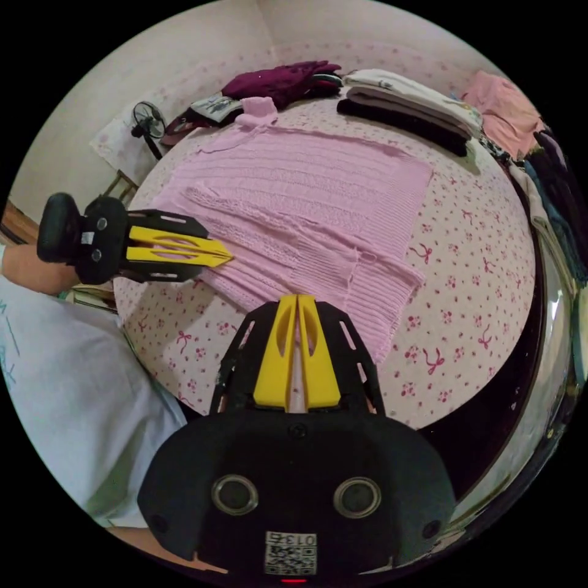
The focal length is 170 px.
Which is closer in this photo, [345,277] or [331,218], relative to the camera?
[345,277]

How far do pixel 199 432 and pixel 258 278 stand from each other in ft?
0.61

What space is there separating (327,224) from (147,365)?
1.274ft

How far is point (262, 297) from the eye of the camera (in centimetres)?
20.6

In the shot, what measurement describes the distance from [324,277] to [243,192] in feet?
0.75

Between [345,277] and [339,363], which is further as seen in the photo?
[345,277]

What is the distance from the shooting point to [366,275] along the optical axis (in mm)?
188

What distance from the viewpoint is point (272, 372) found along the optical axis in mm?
69

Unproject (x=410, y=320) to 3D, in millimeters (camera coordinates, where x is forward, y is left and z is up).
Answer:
(178, -138, -25)

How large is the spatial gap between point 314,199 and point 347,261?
0.401ft

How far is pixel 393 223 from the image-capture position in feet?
0.68

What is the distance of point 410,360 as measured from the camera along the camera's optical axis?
16.7 centimetres

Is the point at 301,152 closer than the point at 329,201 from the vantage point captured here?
No

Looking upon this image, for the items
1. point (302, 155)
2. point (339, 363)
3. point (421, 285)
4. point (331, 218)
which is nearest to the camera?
point (339, 363)

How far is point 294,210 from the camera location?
23.8cm

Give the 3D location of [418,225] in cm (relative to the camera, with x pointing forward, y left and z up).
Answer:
(20.3, -18.3, 10.9)

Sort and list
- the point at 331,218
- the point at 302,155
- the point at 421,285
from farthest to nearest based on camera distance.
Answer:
the point at 302,155 > the point at 331,218 > the point at 421,285

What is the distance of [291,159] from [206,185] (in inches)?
7.78

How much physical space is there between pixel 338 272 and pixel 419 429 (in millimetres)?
226

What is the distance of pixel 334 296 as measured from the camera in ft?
0.62

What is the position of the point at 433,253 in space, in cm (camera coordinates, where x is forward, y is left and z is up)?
(19.0, -19.4, 6.4)

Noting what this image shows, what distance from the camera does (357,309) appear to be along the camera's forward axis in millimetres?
182

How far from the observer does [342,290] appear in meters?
0.19
